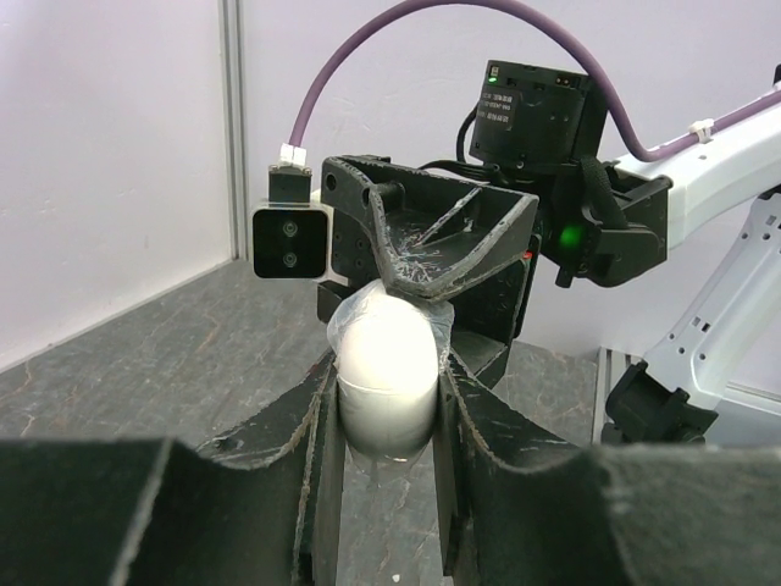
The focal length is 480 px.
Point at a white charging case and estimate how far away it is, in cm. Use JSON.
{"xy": [387, 354], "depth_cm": 11.5}
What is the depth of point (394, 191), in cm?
20.1
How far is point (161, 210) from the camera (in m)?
0.805
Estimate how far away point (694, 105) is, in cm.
63.1
